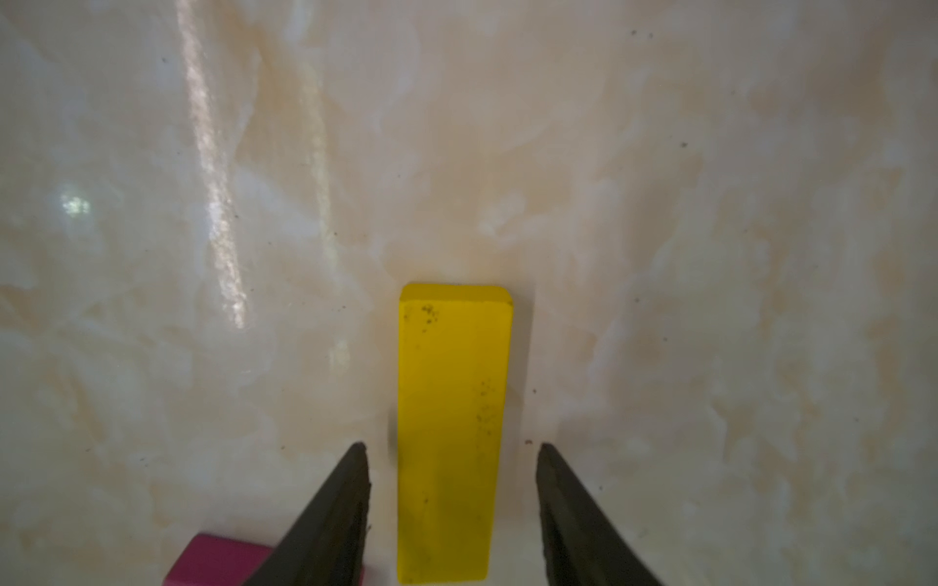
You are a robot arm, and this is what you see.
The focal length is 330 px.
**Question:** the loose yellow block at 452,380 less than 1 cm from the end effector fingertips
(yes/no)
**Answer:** No

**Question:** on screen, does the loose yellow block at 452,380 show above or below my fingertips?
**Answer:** Above

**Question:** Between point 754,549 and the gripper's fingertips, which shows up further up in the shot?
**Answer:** The gripper's fingertips

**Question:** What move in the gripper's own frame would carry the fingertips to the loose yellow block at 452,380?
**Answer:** 0.3 cm left, 2.5 cm up and 0.7 cm forward

